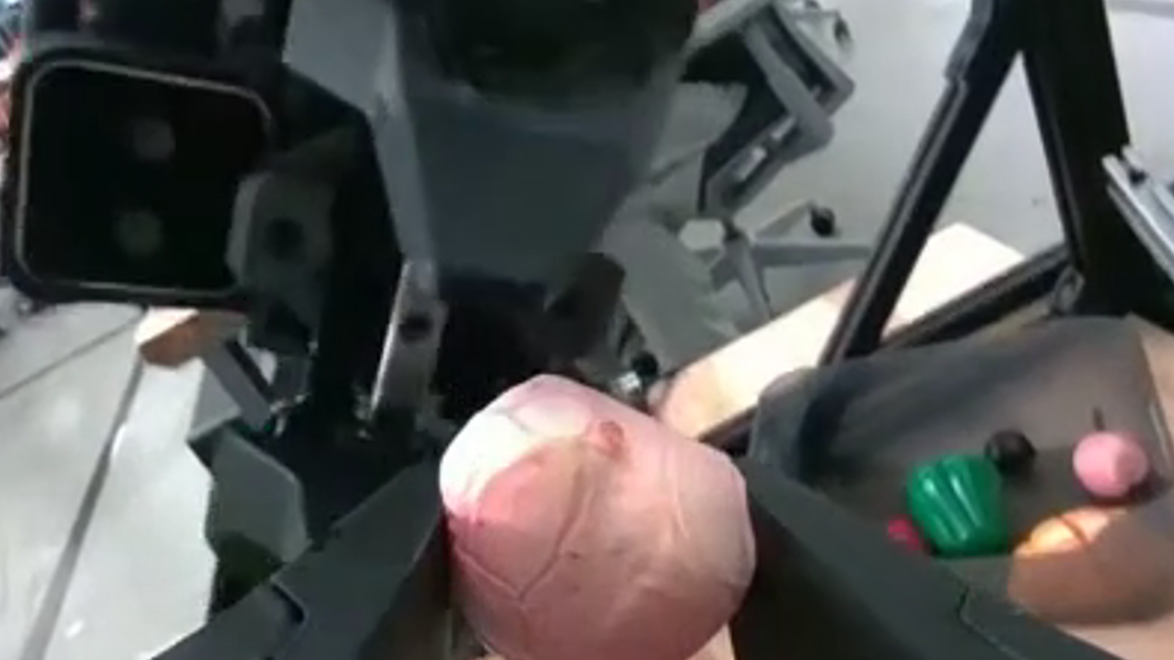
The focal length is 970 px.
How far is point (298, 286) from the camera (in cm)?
18.5
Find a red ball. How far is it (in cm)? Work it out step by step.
Position in the image: (598, 503)
Opposite edges: (441, 475), (728, 618)
Size in the image = √((728 - 441)² + (618 - 475)²) = 321 px
True size ≈ 3.1 cm
Distance from the camera = focal length · true size / size in the image = 970 · 3.1 / 321 = 9.4 cm
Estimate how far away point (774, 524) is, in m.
0.089
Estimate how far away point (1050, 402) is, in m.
0.532
